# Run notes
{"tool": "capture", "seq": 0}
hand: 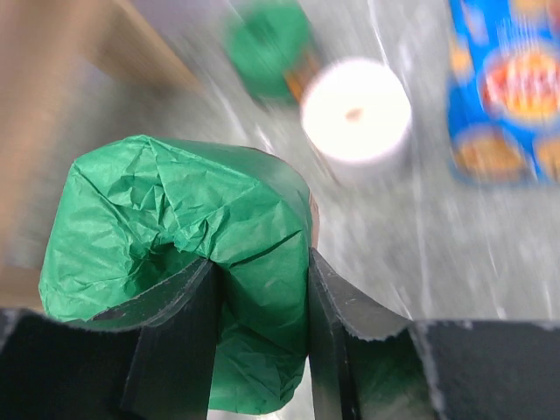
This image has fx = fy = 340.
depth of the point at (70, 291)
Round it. 13 centimetres
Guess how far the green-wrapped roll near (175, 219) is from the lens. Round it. 11 centimetres
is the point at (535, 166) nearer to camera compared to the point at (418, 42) yes
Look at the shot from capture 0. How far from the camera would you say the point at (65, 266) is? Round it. 13 centimetres
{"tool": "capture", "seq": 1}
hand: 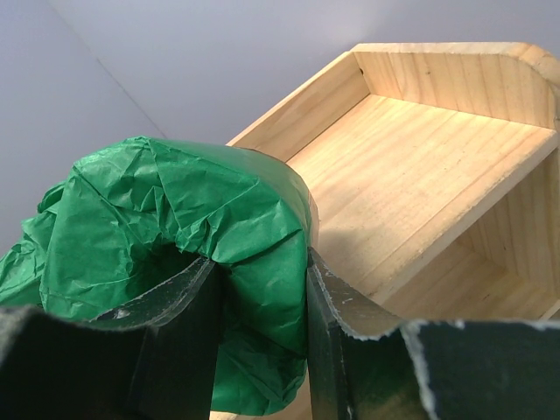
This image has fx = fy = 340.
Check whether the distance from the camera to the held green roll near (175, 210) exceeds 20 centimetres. no
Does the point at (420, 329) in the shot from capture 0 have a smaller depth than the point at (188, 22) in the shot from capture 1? yes
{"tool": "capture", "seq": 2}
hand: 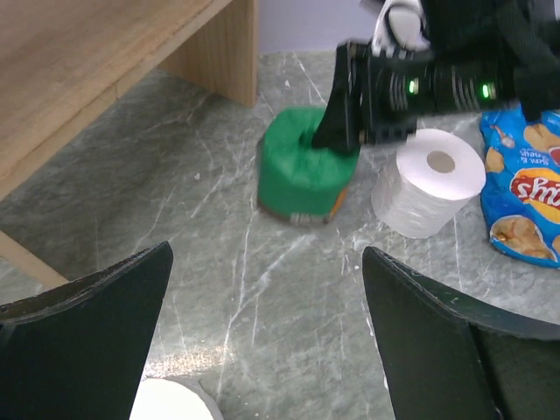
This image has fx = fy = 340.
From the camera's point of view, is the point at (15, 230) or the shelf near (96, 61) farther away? the point at (15, 230)
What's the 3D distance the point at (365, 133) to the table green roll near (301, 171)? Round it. 8 centimetres
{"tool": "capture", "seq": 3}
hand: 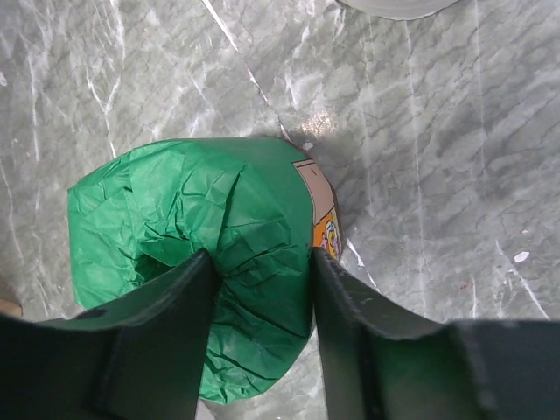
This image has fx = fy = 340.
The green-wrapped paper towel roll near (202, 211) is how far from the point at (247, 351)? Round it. 6 centimetres
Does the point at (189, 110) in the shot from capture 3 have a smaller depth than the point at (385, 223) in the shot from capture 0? yes
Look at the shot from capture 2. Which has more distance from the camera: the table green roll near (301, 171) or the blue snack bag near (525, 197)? the blue snack bag
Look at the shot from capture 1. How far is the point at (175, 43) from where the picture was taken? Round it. 41 centimetres
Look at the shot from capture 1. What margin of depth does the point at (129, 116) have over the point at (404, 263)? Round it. 29 centimetres
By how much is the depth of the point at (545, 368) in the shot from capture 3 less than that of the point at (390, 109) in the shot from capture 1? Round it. 30 centimetres
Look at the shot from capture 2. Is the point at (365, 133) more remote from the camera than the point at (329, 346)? no
